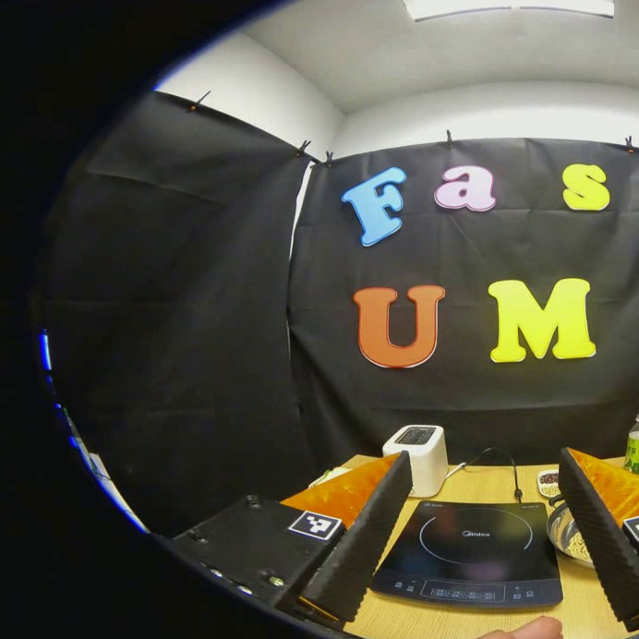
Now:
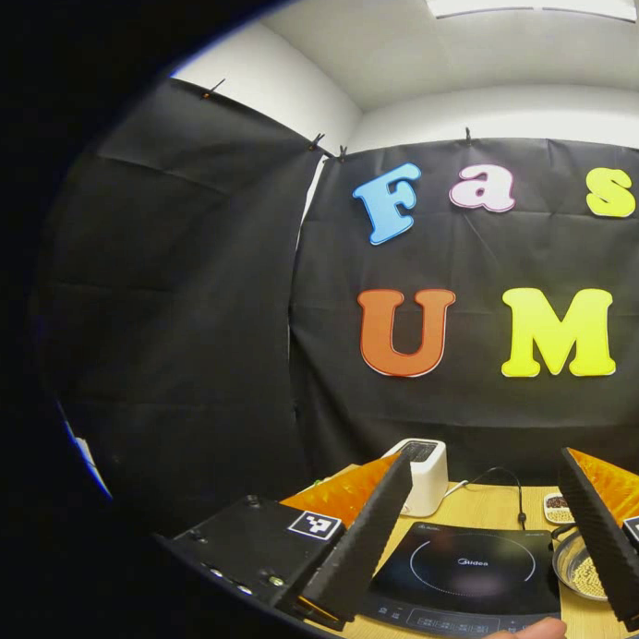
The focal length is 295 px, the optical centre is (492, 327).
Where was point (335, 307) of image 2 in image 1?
[332, 307]
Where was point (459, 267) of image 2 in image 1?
[446, 263]
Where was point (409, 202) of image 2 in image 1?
[396, 205]
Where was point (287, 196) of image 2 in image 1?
[278, 203]
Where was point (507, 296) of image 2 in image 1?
[492, 289]
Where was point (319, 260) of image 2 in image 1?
[314, 263]
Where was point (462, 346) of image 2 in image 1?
[453, 337]
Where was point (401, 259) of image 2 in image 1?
[391, 258]
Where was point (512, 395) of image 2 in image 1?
[502, 379]
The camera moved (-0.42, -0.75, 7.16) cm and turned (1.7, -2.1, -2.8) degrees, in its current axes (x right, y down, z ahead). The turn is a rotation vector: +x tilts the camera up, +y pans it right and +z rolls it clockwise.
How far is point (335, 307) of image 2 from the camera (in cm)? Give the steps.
Same point in image 1: (332, 307)
Lens distortion: too large to triangulate
Depth ~ 86.4 cm
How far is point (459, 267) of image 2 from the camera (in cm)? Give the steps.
Same point in image 1: (446, 263)
Lens distortion: too large to triangulate
Depth ~ 89.4 cm
